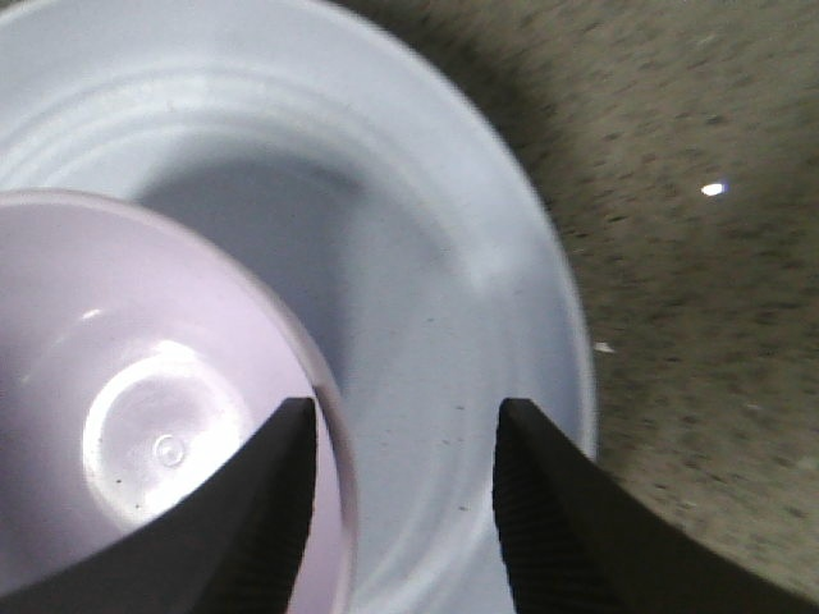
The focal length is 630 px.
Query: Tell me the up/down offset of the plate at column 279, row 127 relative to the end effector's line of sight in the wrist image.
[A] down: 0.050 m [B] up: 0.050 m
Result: [B]
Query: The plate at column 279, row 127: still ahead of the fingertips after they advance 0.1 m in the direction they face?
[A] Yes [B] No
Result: [B]
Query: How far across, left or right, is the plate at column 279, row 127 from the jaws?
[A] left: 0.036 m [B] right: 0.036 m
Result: [A]
